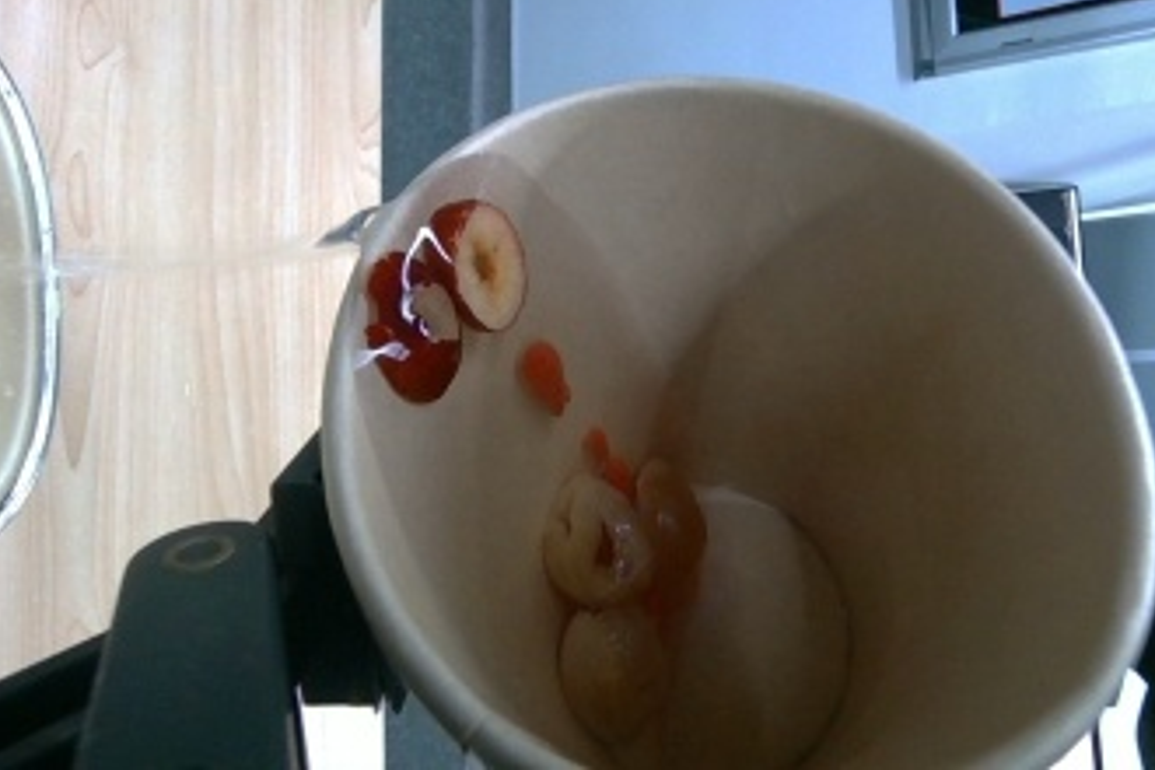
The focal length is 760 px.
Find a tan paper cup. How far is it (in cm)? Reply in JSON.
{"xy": [824, 323], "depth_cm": 11.2}
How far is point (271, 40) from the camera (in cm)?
42.0
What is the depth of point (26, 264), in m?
0.189
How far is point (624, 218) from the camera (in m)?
0.102
